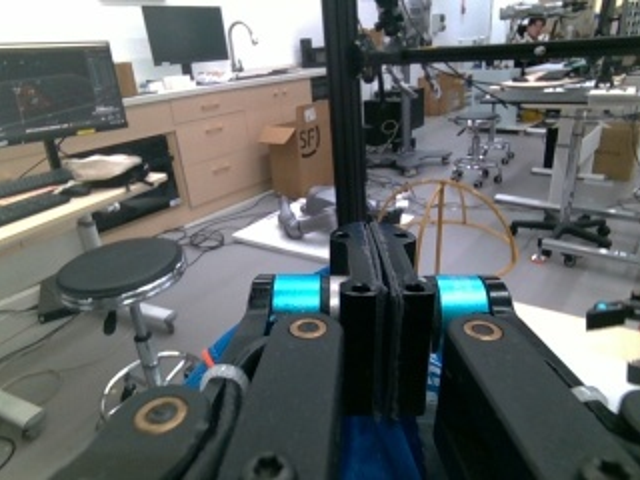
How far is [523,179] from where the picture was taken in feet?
10.490

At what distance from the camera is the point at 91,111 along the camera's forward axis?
65.45 inches

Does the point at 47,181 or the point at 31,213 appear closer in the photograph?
the point at 31,213

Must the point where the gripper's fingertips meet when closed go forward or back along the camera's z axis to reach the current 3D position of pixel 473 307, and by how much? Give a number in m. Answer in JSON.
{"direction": "back", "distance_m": 0.028}

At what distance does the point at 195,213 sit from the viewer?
2942 millimetres

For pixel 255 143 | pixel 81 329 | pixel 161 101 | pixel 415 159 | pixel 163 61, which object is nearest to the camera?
pixel 81 329

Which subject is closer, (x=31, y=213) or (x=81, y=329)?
(x=31, y=213)

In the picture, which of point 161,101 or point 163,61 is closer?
point 161,101

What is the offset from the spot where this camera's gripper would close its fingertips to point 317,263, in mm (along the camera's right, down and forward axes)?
(-25, 111, 2125)

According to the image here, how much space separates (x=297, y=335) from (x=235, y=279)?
213.7 centimetres

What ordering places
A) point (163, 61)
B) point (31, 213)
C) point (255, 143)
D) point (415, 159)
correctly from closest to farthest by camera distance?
1. point (31, 213)
2. point (163, 61)
3. point (255, 143)
4. point (415, 159)

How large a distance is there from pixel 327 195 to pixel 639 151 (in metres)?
2.267

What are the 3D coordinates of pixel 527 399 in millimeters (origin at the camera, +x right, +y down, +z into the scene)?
(27, 21, 56)

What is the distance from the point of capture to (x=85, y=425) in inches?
53.95

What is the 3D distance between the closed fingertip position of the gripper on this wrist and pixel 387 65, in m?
1.274

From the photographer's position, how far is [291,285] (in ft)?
0.295

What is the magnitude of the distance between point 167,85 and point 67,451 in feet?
7.366

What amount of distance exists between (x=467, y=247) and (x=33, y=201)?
1913 millimetres

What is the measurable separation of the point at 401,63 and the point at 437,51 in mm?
123

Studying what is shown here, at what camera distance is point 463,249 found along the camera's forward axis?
224.6 centimetres

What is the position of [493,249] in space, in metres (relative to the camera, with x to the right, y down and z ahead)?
(0.892, 0.046, 2.220)

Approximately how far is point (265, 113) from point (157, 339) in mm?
2022

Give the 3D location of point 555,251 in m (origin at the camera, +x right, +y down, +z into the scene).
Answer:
(1.110, 0.052, 2.024)

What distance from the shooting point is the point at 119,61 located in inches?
107.46

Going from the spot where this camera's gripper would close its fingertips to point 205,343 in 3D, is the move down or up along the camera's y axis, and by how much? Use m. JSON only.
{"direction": "down", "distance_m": 0.392}

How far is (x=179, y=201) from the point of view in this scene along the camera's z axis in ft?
9.316

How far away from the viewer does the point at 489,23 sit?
15.519 feet
